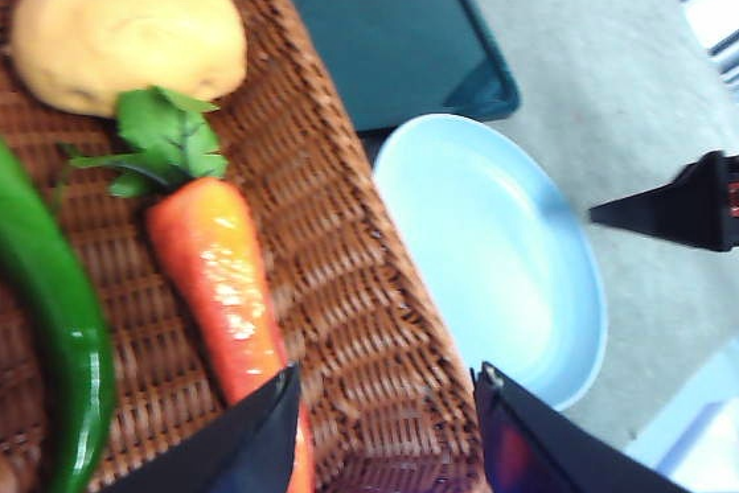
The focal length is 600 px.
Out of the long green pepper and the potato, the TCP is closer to the long green pepper.
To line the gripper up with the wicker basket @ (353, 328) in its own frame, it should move 1.7 cm to the left and 5.4 cm down.
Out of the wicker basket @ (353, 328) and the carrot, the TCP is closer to the carrot.
